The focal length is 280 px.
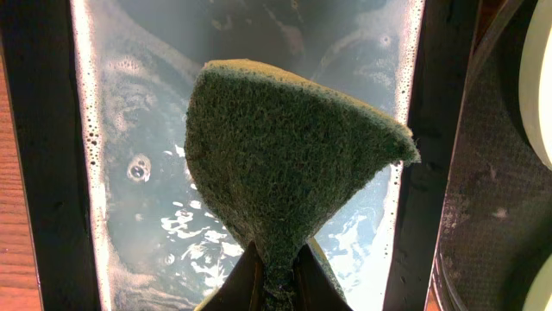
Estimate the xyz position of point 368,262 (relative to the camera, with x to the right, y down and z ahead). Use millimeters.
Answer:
(56, 65, 172)

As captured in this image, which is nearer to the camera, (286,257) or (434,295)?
(286,257)

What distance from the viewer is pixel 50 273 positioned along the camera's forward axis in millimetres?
127

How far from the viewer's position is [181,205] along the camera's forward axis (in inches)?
6.08

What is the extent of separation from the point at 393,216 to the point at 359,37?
0.103 meters

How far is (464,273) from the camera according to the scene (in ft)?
0.596

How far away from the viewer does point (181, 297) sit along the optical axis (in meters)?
0.168

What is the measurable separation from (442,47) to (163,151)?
150 mm

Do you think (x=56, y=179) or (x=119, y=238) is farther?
(x=119, y=238)

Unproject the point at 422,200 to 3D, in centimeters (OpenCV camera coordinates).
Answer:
(7.7, 2.4, 15.0)

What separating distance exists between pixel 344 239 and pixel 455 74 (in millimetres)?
105

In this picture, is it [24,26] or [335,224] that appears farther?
[335,224]

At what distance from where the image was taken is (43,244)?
123mm

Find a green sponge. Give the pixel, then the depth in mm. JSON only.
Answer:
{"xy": [285, 164], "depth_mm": 77}

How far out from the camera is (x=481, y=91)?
0.156m

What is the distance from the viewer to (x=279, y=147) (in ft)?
0.252

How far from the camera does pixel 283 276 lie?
80 mm

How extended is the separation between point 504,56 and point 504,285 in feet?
0.487
